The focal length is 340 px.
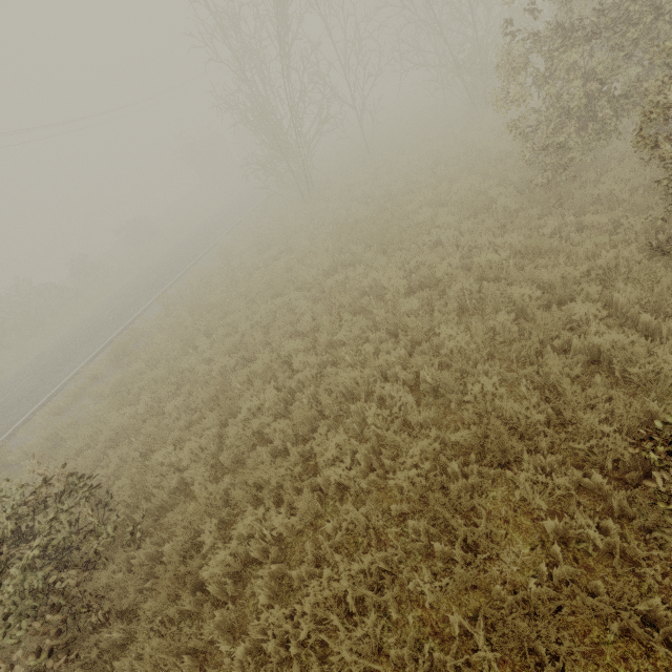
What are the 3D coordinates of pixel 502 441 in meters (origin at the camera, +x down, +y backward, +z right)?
(1.32, -4.21, 2.09)

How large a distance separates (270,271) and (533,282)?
29.8 feet

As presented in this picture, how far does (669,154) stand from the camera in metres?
4.18

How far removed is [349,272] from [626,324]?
6.43 meters

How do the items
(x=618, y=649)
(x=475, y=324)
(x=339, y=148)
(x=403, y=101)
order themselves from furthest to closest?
1. (x=403, y=101)
2. (x=339, y=148)
3. (x=475, y=324)
4. (x=618, y=649)

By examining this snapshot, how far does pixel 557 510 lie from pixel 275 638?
11.6 feet

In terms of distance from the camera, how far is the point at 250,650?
12.7 ft

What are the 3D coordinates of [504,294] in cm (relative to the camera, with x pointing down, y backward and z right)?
(-78, -634, 318)

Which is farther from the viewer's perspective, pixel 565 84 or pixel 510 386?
pixel 565 84

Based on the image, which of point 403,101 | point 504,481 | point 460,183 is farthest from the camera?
point 403,101

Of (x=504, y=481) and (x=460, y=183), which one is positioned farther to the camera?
(x=460, y=183)

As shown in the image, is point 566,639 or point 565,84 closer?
point 566,639

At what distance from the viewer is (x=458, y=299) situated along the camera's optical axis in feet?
22.3

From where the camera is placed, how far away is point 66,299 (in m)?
24.4

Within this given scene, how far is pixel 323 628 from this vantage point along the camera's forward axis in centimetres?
382

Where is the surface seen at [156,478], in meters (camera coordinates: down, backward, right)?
(2.63, -6.21, -3.31)

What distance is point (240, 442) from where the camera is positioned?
6.41m

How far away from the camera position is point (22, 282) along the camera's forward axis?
80.5 feet

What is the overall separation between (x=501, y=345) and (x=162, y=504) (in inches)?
262

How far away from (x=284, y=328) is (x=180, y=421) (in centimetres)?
336

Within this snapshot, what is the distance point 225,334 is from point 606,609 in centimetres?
973

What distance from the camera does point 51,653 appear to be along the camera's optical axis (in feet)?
13.1

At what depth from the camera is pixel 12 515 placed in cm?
487
